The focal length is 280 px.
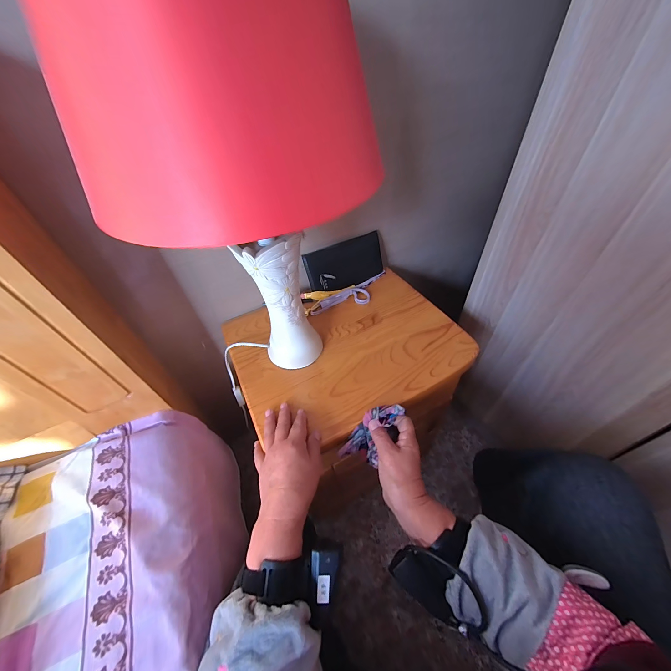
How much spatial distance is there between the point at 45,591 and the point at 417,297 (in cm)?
73.3

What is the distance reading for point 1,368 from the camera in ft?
1.195

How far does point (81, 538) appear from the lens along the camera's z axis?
0.400 metres

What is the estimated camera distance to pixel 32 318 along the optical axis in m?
0.345

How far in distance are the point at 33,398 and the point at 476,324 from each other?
83.9 centimetres

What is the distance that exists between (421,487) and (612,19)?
57.9cm

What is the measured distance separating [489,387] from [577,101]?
591 millimetres

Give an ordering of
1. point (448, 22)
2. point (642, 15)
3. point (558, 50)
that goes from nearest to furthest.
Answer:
point (642, 15), point (558, 50), point (448, 22)

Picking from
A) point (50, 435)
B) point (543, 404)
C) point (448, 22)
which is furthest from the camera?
point (543, 404)

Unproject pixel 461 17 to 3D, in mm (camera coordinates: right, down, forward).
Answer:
(221, -558, 498)

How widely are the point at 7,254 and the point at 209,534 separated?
0.445 m

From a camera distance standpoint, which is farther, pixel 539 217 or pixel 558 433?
pixel 558 433

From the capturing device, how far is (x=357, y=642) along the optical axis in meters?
0.627

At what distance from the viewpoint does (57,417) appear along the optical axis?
1.470 feet

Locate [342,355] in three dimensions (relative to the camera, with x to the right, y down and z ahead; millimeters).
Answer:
(13, 37, 525)

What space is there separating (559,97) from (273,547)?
0.656m

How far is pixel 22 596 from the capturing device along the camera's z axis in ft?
1.204

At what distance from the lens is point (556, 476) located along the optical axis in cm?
40.5

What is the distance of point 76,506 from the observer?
422 millimetres

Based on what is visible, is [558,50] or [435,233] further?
[435,233]

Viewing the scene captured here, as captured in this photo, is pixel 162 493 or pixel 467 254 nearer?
pixel 162 493

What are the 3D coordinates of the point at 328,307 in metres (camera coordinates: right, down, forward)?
(-0.015, -0.059, 0.609)

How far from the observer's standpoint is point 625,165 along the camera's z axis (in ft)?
1.157
